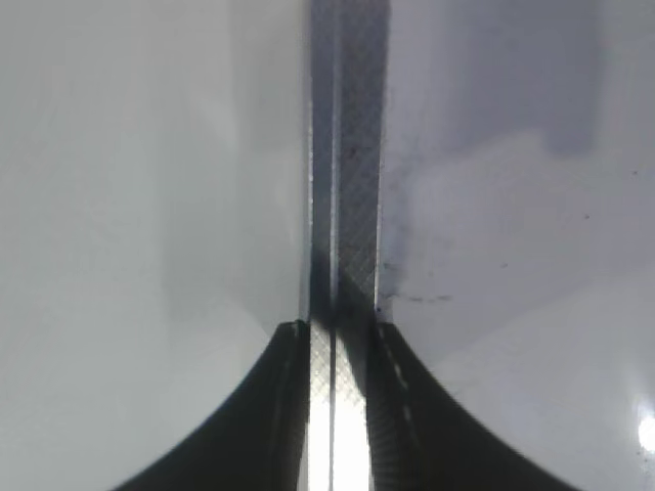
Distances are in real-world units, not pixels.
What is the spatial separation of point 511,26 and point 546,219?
40 mm

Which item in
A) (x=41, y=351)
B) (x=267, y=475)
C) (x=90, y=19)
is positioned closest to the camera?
(x=267, y=475)

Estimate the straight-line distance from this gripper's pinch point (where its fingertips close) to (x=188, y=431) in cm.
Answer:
4.1

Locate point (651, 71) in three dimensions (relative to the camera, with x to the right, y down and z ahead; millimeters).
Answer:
(65, -32, 101)

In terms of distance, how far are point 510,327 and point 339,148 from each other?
5.7 centimetres

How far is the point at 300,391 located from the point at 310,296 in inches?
0.84

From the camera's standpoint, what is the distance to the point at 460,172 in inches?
4.13

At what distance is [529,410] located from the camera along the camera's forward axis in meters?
0.123

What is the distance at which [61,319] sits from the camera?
115 mm

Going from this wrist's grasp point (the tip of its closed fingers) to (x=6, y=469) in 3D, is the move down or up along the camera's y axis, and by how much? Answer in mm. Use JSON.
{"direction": "down", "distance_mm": 28}

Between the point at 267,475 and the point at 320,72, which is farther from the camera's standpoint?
the point at 320,72

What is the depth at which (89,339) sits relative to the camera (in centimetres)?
11.6

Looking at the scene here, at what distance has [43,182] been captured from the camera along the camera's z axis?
105 mm

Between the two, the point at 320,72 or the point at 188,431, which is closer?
the point at 320,72

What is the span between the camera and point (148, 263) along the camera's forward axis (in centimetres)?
11.0

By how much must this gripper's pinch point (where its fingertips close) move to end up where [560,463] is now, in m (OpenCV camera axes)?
(0.056, 0.028, 0.008)

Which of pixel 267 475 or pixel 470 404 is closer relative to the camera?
pixel 267 475

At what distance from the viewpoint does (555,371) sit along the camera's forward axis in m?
0.120

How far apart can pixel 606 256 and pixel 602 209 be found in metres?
0.011

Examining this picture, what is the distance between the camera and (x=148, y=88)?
0.324ft

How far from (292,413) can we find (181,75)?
0.067m

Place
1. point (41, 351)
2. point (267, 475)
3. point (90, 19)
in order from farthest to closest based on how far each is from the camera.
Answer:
point (41, 351)
point (90, 19)
point (267, 475)

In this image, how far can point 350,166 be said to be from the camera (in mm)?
104

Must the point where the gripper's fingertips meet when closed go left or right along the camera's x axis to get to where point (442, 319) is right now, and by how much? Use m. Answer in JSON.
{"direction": "right", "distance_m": 0.024}

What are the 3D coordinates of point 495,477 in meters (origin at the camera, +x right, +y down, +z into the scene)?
(0.021, 0.031, 0.063)

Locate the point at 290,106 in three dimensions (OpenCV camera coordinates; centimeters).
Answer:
(-0.8, -2.4, 10.0)
